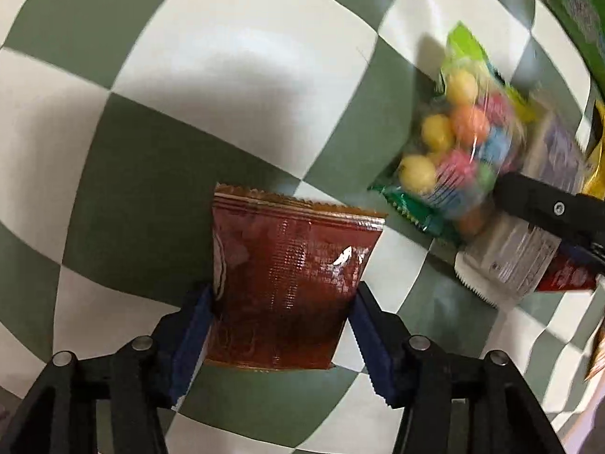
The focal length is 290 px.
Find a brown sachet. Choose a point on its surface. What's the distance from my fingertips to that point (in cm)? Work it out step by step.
Where the fingertips would meet: pixel (278, 287), depth: about 13.1 cm
Brown sachet: pixel (286, 273), depth: about 9.8 cm
Ahead = object depth - fingertip depth = 9.8 - 13.1 = -3.3 cm
Right of the fingertips: about 0.3 cm
Down from the fingertips: about -1.4 cm
Straight-line distance = sqrt(ahead^2 + right^2 + down^2) = sqrt((-3.3)^2 + 0.3^2 + (-1.4)^2) = 3.6 cm
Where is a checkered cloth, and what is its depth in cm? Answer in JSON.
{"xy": [183, 33], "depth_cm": 9.4}
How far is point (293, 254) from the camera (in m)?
0.098
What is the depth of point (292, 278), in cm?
9.9
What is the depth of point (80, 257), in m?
0.098
